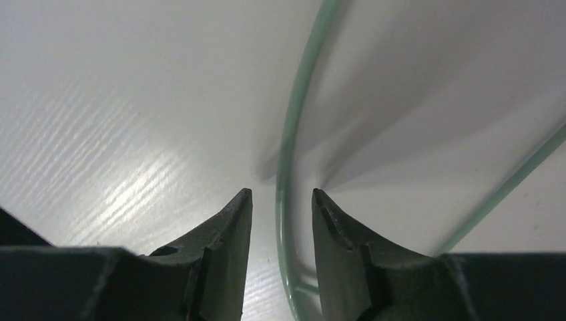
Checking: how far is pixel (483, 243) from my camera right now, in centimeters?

~15.6 cm.

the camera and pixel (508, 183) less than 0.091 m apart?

No.

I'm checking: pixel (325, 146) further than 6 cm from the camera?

Yes.

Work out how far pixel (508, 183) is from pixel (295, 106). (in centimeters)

~11.1 cm.

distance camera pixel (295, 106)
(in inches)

~5.3 in.

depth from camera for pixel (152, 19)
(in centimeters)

~12.5 cm.

